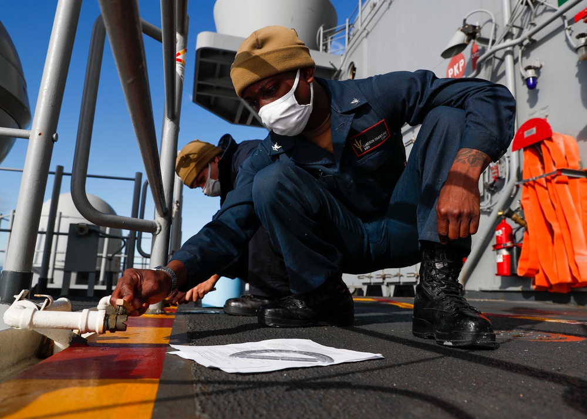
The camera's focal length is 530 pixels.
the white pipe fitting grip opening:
4.8 centimeters.
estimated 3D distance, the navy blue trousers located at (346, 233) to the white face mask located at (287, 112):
33.4 centimeters.
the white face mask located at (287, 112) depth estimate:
132.5 centimeters.
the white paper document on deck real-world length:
33.5 centimeters.
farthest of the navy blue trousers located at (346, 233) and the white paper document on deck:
The navy blue trousers.
